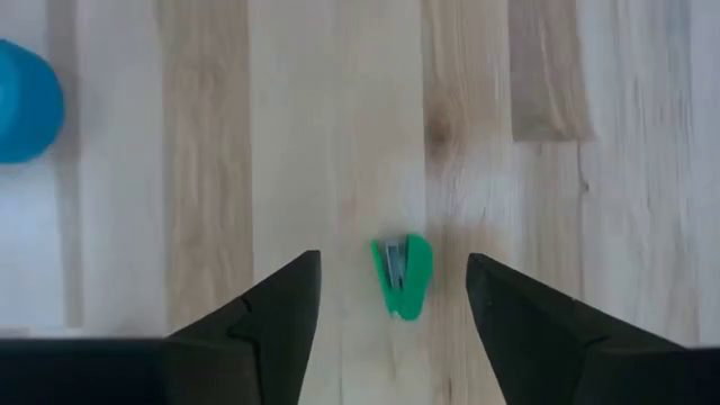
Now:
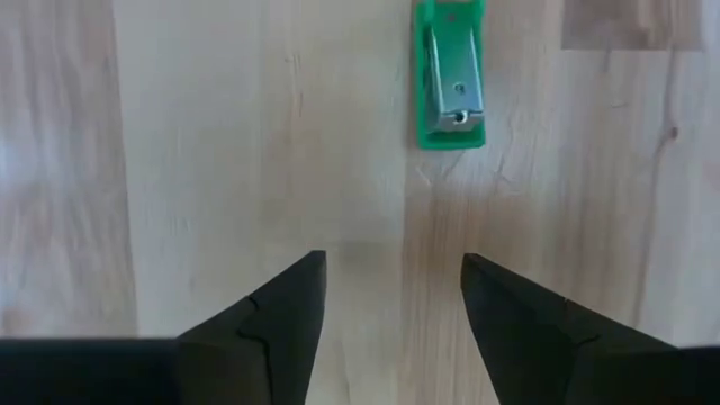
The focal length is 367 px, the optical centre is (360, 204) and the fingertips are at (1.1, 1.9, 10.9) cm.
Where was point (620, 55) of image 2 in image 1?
[547, 145]
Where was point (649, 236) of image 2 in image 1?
[582, 252]
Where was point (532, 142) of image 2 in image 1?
[502, 195]
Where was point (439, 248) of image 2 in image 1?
[449, 259]
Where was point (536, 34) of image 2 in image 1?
[498, 135]
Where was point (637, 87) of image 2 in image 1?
[560, 162]
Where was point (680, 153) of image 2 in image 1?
[593, 200]
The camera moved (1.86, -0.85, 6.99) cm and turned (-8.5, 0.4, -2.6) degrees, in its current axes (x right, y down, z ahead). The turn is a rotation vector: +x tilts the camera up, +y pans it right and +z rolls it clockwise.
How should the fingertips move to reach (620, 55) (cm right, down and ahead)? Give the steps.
Same point in image 1: (547, 145)
Lens distortion: small
Without the rotation = (547, 145) rotated by (8.5, -0.4, 2.6) degrees = (554, 97)
Shift in x = 554 - 620 = -66 px
Pixels from centre = 554 - 360 = 194 px
Depth = (focal length × move right - pixels from centre × move ahead) / shift = (367 × 1.86 - 194 × 6.99) / (-66) = (682.62 - 1356.06) / (-66) = -673.44 / (-66) = 10.2 cm
Right of the camera = (x - centre x) × depth / focal length = (620 - 360) × 10.2 / 367 = 7.2 cm
Down from the camera = (y - centre y) × depth / focal length = (55 - 204) × 10.2 / 367 = -4.1 cm
Offset = (right, down, depth) - fingertips = (7.2, -4.1, 10.2) - (1.1, 1.9, 10.9) = (6.1, -6.0, -0.7) cm
Between the fingers? no
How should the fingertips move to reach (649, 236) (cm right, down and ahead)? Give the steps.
Same point in image 1: (582, 252)
Lens distortion: small
Without the rotation = (582, 252) rotated by (8.5, -0.4, 2.6) degrees = (575, 207)
Shift in x = 575 - 649 = -74 px
Pixels from centre = 575 - 360 = 215 px
Depth = (focal length × move right - pixels from centre × move ahead) / shift = (367 × 1.86 - 215 × 6.99) / (-74) = (682.62 - 1502.85) / (-74) = -820.23 / (-74) = 11.1 cm
Right of the camera = (x - centre x) × depth / focal length = (649 - 360) × 11.1 / 367 = 8.7 cm
Down from the camera = (y - centre y) × depth / focal length = (236 - 204) × 11.1 / 367 = 1.0 cm
Offset = (right, down, depth) - fingertips = (8.7, 1.0, 11.1) - (1.1, 1.9, 10.9) = (7.6, -0.9, 0.2) cm
Between the fingers? no
